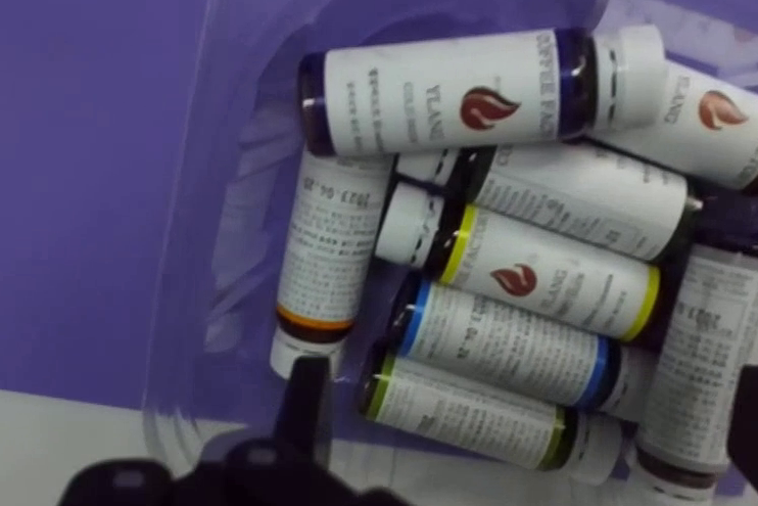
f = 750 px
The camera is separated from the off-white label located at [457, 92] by 16.0 centimeters.
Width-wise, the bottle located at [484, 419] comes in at 2.1 centimeters.
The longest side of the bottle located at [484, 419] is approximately 8.1 centimeters.
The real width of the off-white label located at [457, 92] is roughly 2.3 centimeters.
